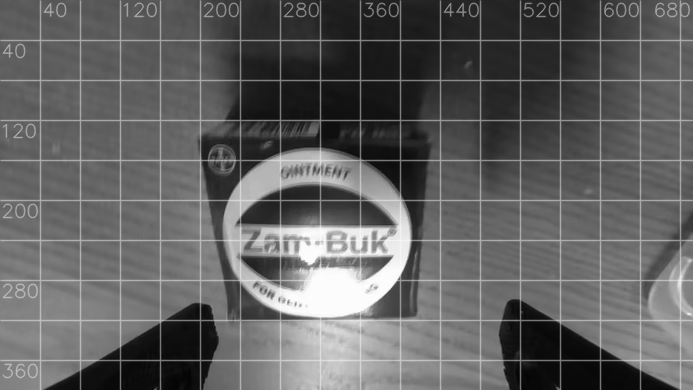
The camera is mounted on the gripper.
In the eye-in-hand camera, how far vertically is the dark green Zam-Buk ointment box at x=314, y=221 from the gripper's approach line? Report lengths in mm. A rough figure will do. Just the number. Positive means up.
+23
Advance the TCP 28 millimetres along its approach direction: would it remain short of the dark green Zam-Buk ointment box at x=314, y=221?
no
